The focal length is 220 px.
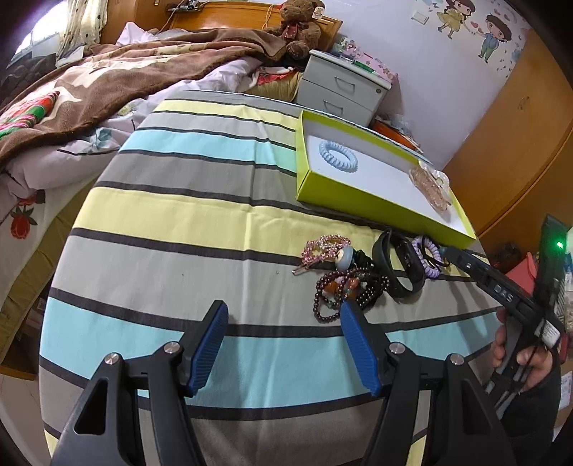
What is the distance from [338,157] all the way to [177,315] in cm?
25.0

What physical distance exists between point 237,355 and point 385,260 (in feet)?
0.439

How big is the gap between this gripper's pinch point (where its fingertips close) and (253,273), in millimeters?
30

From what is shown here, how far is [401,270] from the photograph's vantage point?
19.2 cm

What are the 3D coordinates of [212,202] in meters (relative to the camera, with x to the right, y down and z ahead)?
(-0.057, -0.035, 0.167)

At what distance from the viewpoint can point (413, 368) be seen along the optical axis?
0.062 meters

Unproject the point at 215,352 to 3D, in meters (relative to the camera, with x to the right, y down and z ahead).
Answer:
(-0.033, 0.051, 0.094)

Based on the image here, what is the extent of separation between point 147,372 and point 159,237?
0.099 meters

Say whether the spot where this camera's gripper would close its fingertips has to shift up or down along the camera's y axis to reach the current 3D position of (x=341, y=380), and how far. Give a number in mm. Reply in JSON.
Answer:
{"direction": "down", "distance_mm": 52}

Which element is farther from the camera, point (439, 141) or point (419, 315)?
point (439, 141)

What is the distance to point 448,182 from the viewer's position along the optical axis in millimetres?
274

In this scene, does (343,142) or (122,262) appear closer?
(122,262)

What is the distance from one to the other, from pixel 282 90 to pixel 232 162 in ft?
2.857

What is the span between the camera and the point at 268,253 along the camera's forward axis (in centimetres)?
15.7

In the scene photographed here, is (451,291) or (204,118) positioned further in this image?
(204,118)

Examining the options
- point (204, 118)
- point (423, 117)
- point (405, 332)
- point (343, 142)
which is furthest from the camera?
point (423, 117)

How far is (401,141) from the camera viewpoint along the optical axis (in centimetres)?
104.1

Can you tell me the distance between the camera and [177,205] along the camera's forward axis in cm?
15.6

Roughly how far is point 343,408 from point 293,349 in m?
0.054

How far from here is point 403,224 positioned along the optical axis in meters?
0.212

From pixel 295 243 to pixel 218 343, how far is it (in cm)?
9.6

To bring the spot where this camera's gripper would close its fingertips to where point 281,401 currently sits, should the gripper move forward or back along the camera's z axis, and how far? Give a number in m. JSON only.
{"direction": "back", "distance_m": 0.025}

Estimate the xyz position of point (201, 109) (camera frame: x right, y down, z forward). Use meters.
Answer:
(-0.114, -0.191, 0.250)

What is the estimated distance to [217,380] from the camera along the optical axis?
0.103 m

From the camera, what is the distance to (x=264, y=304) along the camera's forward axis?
5.38 inches

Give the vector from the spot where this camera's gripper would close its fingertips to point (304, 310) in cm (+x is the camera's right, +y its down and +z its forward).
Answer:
(1.4, 0.8, 1.2)

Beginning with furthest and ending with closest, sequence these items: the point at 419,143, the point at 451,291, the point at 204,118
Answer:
1. the point at 419,143
2. the point at 204,118
3. the point at 451,291
